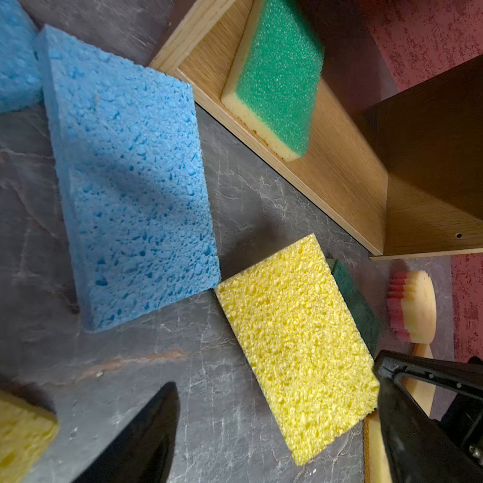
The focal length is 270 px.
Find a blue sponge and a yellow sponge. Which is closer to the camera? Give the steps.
Blue sponge: at (122, 111), depth ≈ 13.3 cm
Yellow sponge: at (283, 304), depth ≈ 18.2 cm
Depths: 13.3 < 18.2
Closer to the camera: blue sponge
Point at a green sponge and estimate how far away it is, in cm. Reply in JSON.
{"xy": [269, 93], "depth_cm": 19.2}
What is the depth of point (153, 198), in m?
0.14
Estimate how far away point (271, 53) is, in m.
0.20
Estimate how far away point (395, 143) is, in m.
0.40
